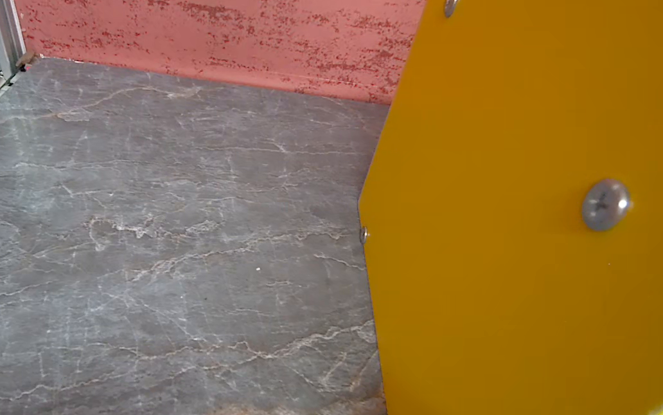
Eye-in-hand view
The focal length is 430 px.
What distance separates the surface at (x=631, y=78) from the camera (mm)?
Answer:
about 108 millimeters
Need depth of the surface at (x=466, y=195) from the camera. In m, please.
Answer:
about 0.168 meters
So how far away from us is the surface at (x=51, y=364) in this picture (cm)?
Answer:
about 18.0 centimeters
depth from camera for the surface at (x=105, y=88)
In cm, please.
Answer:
about 35.9 centimeters
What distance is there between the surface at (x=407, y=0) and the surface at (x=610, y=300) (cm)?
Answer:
about 35.8 centimeters
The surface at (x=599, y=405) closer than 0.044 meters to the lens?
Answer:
no
